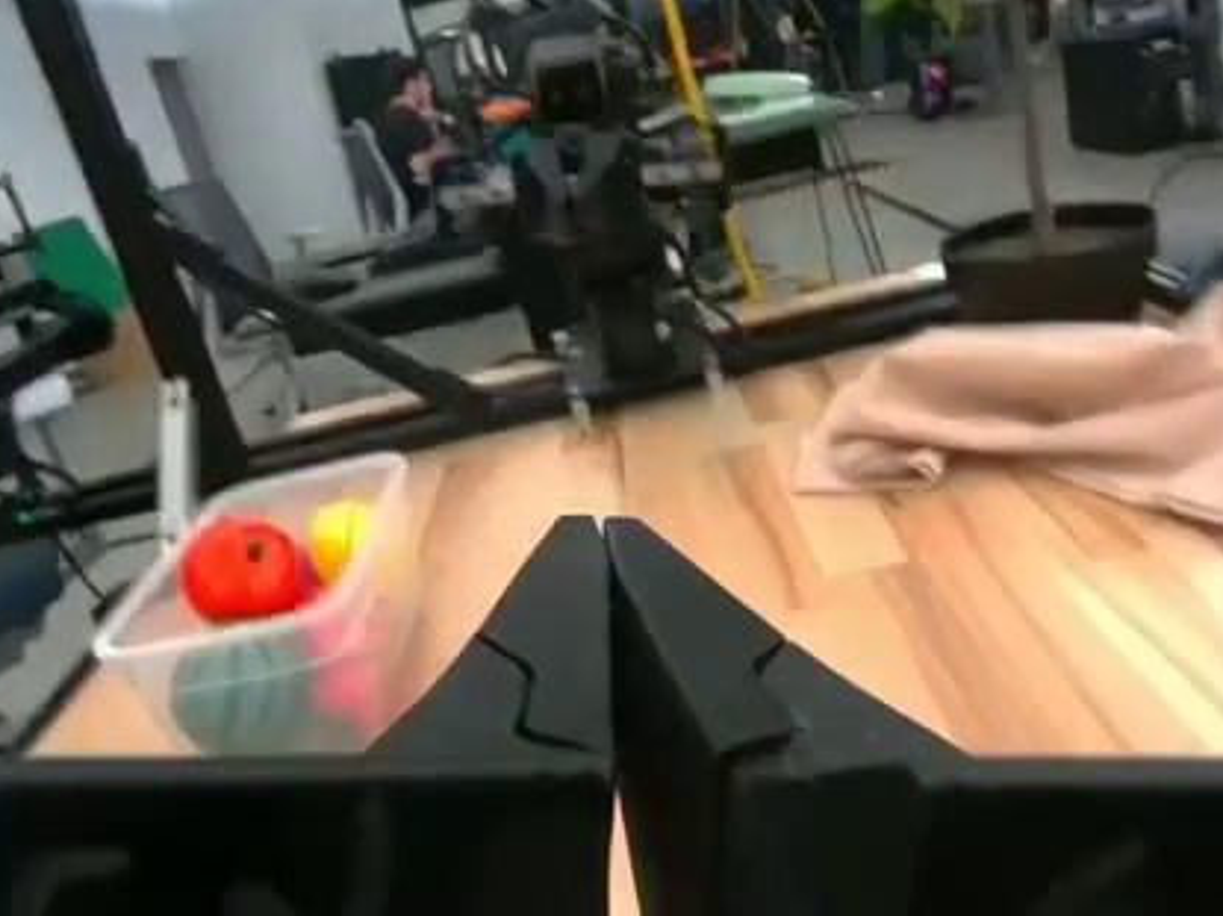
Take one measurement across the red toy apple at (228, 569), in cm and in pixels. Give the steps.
True span ≈ 5.9 cm
Edges: (182, 576), (305, 559)
Span in pixels = √((305 - 182)² + (576 - 559)²) = 124 px
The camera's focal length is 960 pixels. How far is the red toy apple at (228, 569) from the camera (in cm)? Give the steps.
Depth = focal length × true span / span in pixels = 960 × 5.9 / 124 = 45.7 cm
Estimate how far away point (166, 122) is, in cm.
427.9
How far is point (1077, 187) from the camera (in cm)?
370.3
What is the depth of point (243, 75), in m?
4.410
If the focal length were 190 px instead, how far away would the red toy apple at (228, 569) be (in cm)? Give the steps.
Depth = focal length × true span / span in pixels = 190 × 5.9 / 124 = 9.0 cm
